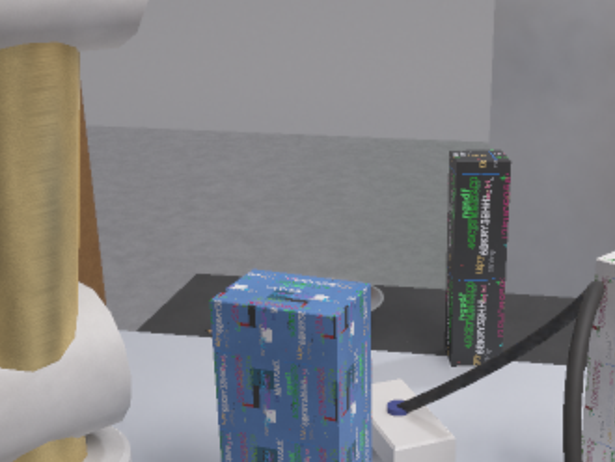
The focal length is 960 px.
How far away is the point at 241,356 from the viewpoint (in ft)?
1.994

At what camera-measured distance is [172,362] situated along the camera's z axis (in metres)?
0.908

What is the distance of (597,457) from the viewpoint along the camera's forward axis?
0.626m

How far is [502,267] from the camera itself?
2.777 feet

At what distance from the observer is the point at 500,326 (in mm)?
864

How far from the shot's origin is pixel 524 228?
201.3cm

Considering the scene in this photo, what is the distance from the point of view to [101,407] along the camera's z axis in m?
0.654
